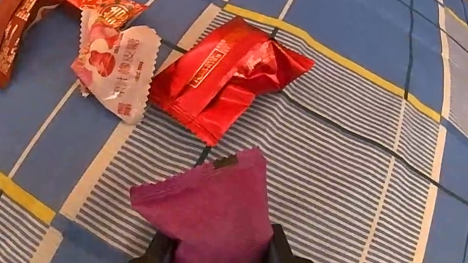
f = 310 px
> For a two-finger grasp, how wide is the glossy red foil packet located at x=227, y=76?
Roughly 4.0 centimetres
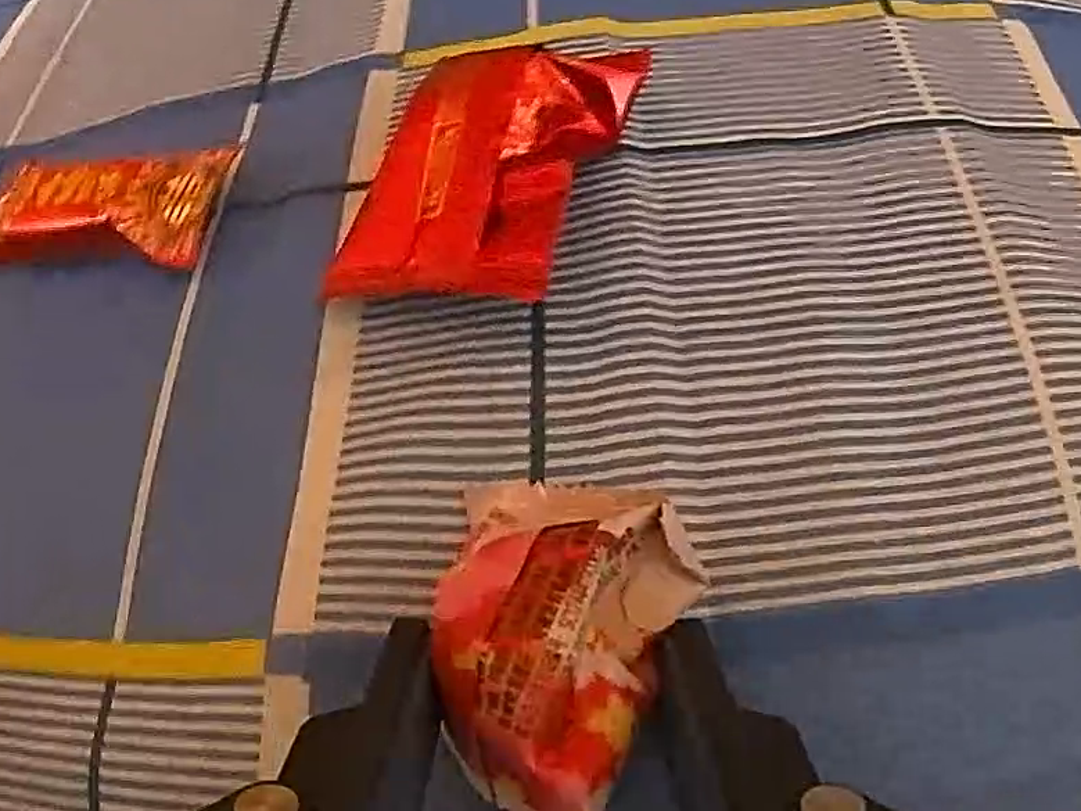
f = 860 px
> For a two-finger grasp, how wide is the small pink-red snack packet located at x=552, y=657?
Roughly 2.9 centimetres
